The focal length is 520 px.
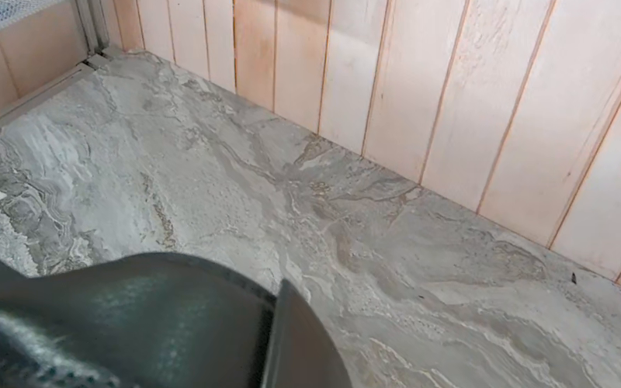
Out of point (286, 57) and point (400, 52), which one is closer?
point (400, 52)

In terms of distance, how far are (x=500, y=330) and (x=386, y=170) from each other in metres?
0.214

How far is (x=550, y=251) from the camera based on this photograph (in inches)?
21.99

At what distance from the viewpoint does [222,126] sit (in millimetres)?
679

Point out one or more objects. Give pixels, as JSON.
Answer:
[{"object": "belt", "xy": [154, 323]}]

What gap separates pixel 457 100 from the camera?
1.760 feet

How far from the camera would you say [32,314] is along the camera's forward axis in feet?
0.350

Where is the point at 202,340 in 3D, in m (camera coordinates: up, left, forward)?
(-0.028, 0.023, 0.111)

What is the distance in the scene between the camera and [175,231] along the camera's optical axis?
0.564 meters

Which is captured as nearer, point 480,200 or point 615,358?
point 615,358

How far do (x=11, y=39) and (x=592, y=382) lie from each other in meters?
0.788

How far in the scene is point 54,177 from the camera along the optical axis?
2.017 ft

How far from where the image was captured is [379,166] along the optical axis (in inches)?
25.11

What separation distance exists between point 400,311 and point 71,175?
40.8cm

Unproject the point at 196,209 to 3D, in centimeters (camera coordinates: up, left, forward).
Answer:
(-1.4, 13.0, 58.7)

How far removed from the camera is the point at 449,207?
593mm

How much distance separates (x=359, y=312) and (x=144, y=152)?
330 mm

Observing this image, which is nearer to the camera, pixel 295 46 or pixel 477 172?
pixel 477 172
